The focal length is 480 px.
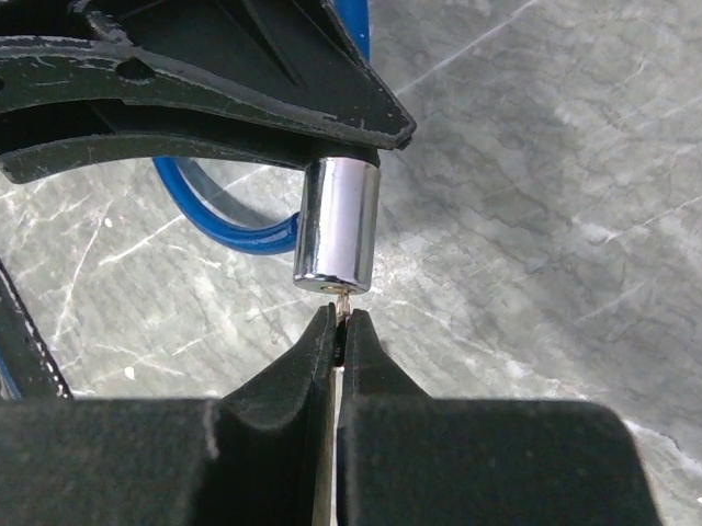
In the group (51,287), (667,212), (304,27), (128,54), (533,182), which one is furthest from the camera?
(51,287)

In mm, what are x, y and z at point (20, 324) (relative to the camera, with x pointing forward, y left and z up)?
(410, 282, -53)

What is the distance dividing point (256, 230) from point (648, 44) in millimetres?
188

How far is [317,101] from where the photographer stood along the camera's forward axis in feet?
0.467

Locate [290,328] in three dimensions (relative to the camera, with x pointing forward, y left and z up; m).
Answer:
(0.265, 0.033, -0.036)

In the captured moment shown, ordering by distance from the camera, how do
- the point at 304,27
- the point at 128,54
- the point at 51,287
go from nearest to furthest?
1. the point at 128,54
2. the point at 304,27
3. the point at 51,287

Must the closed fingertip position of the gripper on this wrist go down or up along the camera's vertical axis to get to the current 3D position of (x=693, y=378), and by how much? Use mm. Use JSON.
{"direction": "down", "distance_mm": 25}

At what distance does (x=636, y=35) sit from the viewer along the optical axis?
0.566 feet

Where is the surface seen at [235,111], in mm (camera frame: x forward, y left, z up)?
(138, 33, 44)

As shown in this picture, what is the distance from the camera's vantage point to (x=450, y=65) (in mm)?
208

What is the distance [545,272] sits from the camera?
19.5 centimetres

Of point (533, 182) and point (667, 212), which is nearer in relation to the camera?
point (667, 212)

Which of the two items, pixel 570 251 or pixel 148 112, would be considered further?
pixel 570 251

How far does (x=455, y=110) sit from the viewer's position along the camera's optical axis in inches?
8.22

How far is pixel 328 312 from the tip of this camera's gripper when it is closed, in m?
0.012

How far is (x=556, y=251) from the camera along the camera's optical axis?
0.193m

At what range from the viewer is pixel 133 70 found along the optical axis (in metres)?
0.123

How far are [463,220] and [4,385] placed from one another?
0.432 m

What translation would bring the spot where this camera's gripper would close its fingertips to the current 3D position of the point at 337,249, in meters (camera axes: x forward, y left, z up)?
(-0.007, 0.002, 0.022)

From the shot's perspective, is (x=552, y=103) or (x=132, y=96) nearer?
(x=132, y=96)

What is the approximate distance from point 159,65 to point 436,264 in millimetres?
141

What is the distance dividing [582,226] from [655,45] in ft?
0.230

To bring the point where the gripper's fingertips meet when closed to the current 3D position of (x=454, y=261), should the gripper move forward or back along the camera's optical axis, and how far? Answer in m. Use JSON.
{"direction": "forward", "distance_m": 0.065}

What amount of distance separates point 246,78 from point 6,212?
1.240 ft

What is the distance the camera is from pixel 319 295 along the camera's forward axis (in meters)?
0.253

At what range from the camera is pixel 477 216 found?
208 millimetres

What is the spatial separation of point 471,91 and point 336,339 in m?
0.137
